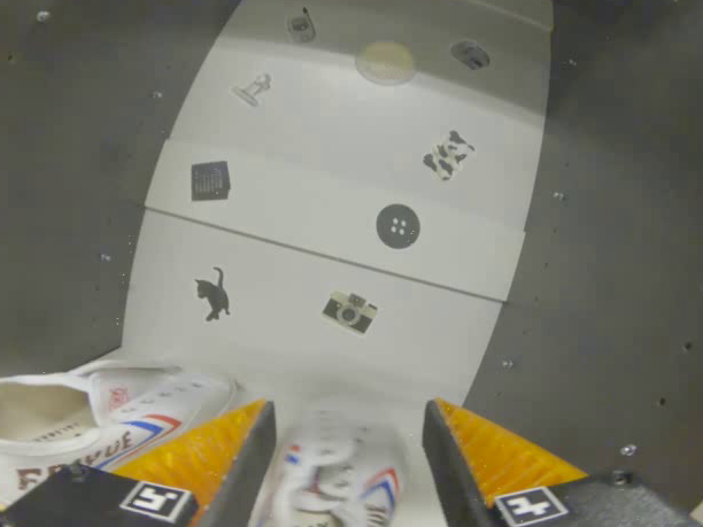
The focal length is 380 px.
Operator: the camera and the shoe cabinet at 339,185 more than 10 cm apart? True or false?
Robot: true
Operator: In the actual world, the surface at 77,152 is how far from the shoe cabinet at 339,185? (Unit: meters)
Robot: 0.210 m
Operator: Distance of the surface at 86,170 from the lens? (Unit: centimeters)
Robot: 20.7 cm
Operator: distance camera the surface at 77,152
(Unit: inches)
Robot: 7.4 in
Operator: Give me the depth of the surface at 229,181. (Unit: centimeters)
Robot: 30.8 cm
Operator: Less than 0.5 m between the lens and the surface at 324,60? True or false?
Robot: true
